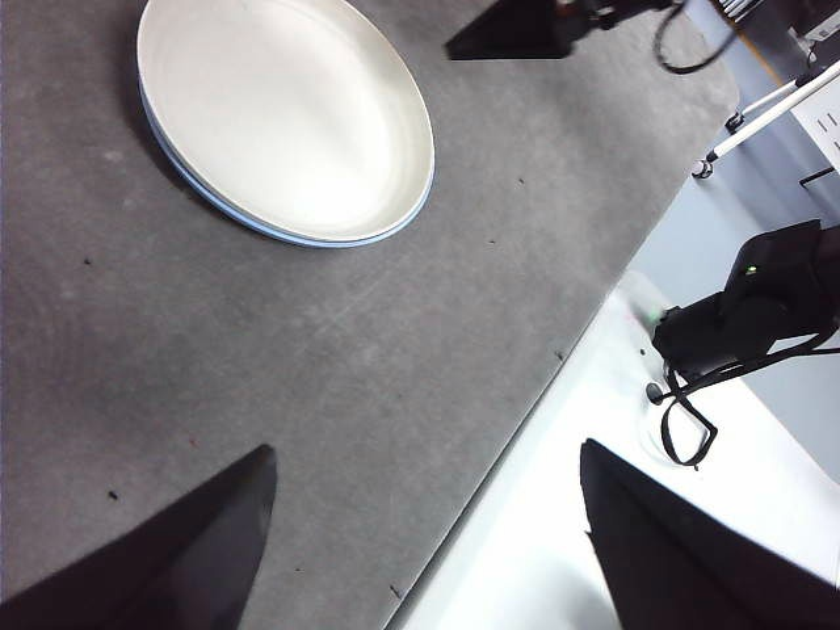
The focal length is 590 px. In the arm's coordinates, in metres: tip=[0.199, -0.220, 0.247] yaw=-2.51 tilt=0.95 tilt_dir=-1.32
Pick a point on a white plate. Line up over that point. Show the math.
White plate: at (290, 110)
Spot straight below the gripper: (228, 567)
Error right in the image ≈ -0.006 m, ignoring height (the point only appears right of the landing spot because of the viewpoint)
Error up in the image ≈ 0.293 m
Image right, in the arm's axes = (cos(yaw), sin(yaw)) = (cos(-2.51), sin(-2.51)) = (-0.807, -0.590)
Image up, in the arm's axes = (-sin(yaw), cos(yaw)) = (0.590, -0.807)
Move = error right × image right + error up × image up = -0.006 × (-0.807, -0.590) + 0.293 × (0.590, -0.807) = (0.178, -0.233) m
New position = tip + move = (0.199, -0.220) + (0.178, -0.233) = (0.377, -0.453) m
Length of the move = √(0.178² + (-0.233)²) = 0.293 m
Lined up to begin with (within 0.02 m)? 0.293 ≥ 0.02, so no
